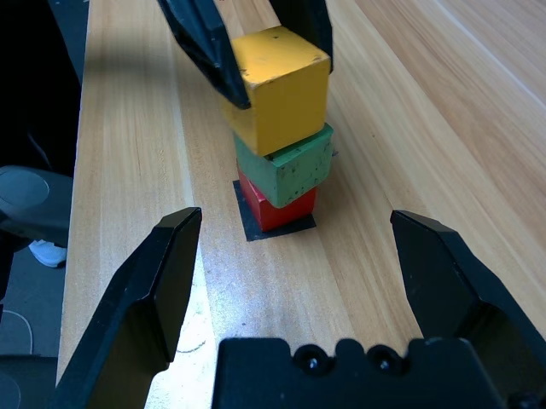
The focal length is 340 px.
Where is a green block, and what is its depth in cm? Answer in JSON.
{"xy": [285, 174], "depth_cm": 17.5}
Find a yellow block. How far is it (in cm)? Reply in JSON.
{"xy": [285, 70], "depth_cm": 14.7}
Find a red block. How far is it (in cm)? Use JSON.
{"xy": [271, 217], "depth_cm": 22.7}
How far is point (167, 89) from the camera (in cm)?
33.1
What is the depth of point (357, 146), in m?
0.28
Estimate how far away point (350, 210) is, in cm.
24.4
